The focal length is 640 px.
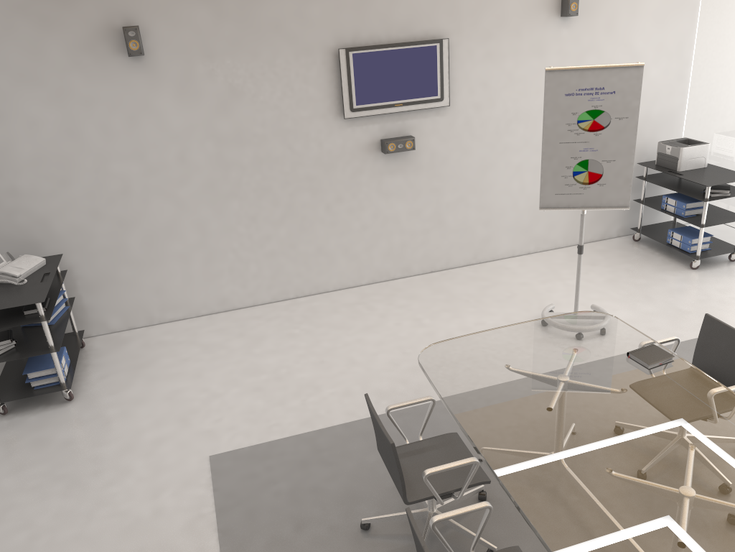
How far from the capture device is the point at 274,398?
184 inches

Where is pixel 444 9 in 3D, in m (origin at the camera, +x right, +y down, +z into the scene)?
(0.68, -2.33, 5.59)

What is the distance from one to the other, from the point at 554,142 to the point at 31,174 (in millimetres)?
4113

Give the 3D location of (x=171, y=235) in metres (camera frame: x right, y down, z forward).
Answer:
(-1.73, -0.36, 5.63)

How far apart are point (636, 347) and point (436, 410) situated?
141 centimetres

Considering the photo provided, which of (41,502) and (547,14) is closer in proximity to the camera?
(41,502)

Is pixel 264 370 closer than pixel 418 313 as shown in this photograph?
Yes

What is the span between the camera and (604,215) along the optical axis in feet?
22.7

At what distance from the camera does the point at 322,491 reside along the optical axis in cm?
375

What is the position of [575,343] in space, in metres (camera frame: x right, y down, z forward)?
(1.21, 0.39, 3.70)

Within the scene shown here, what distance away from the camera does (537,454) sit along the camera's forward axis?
112 inches

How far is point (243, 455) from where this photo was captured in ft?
13.4

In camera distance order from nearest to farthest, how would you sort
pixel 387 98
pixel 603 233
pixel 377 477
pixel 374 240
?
pixel 377 477, pixel 387 98, pixel 374 240, pixel 603 233

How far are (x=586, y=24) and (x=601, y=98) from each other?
1894 millimetres

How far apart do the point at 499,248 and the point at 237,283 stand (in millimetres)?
2723

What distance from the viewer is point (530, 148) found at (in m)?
6.35

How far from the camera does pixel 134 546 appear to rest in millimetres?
3469

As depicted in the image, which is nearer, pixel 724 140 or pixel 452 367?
pixel 452 367

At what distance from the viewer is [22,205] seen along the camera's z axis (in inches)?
204

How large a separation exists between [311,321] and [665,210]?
3.72m

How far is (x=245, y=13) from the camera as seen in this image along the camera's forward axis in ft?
16.8

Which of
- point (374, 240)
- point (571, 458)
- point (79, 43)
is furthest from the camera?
point (374, 240)

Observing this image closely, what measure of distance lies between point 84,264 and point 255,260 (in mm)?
1473
